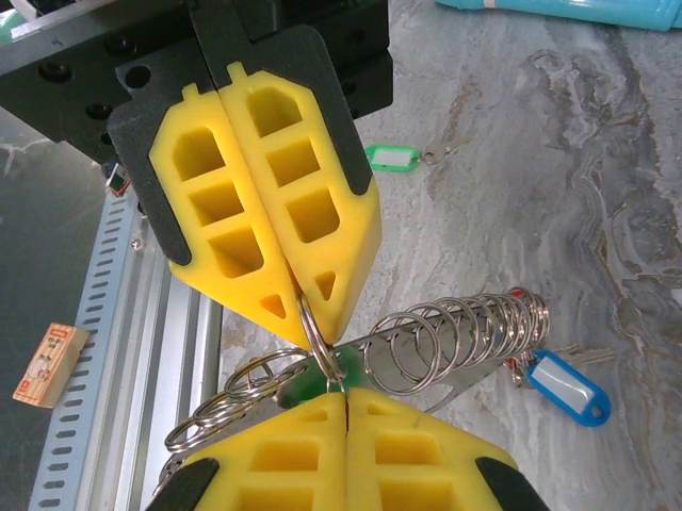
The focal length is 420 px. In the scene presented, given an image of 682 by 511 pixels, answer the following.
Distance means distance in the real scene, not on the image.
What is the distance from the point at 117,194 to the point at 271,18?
1.143 ft

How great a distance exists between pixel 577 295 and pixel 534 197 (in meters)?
0.07

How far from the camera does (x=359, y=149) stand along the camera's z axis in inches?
3.64

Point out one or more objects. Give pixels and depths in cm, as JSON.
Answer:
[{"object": "blue key", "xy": [565, 389], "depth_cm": 20.5}, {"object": "table", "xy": [597, 192], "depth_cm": 27.0}, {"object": "green key", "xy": [390, 158], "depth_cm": 32.8}]

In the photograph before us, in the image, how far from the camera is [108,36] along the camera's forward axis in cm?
9.4

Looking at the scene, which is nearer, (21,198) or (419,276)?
(419,276)

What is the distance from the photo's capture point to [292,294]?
3.69 inches

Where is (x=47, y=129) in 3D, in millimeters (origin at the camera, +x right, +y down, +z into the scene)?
(-78, -33, 109)

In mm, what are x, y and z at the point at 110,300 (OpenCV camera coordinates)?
(-195, 38, 348)

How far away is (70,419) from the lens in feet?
1.01

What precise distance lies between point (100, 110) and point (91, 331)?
287 mm

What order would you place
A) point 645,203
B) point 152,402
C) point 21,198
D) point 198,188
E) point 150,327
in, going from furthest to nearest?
point 21,198
point 150,327
point 152,402
point 645,203
point 198,188

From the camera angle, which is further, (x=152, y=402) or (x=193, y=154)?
(x=152, y=402)

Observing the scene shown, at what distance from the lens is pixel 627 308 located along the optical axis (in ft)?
0.77

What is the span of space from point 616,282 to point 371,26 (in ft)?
0.69

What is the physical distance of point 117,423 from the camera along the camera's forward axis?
0.29m

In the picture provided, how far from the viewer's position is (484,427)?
22.9cm

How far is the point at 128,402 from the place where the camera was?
299 millimetres
